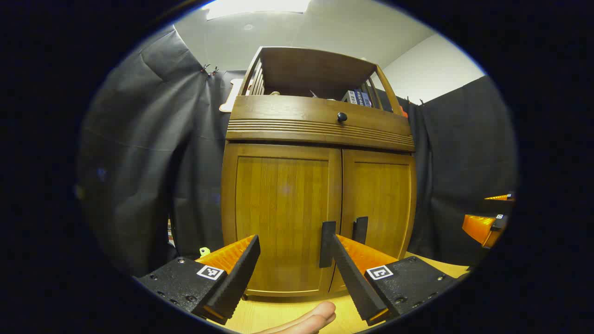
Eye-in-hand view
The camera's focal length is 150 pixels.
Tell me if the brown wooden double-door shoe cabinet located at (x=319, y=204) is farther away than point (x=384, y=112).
No
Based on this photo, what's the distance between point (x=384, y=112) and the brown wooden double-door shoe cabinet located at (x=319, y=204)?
About 38.8 cm
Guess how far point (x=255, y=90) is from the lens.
About 53.9 cm
